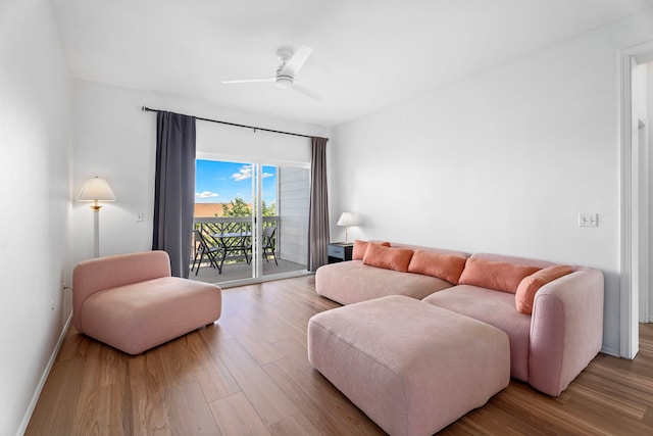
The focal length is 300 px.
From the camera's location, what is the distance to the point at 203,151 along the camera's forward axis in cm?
430

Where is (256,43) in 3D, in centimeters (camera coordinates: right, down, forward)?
(-65, -161, 273)

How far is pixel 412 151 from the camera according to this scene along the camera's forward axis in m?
4.17

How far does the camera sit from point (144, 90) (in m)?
3.81

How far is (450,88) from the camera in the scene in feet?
12.0

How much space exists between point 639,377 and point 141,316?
12.5ft

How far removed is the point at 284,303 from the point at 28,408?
2390 mm

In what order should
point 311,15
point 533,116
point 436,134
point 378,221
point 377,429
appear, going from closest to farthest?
1. point 377,429
2. point 311,15
3. point 533,116
4. point 436,134
5. point 378,221

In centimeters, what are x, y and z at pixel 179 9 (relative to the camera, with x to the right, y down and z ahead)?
(-113, -160, 227)

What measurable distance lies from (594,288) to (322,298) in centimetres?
278

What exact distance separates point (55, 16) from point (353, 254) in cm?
396

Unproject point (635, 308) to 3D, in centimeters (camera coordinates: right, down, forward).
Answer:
(251, 74, 240)

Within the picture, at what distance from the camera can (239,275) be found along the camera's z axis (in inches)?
195

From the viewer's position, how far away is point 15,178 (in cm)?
155

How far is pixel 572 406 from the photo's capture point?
5.93ft

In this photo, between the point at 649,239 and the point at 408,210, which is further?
the point at 408,210

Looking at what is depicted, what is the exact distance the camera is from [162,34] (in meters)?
2.59

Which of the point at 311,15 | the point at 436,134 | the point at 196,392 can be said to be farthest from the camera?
the point at 436,134

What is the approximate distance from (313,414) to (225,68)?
3322 millimetres

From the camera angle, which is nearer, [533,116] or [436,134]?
[533,116]

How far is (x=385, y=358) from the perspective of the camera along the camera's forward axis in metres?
1.62

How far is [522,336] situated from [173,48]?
12.5ft

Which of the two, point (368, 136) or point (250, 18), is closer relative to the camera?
point (250, 18)
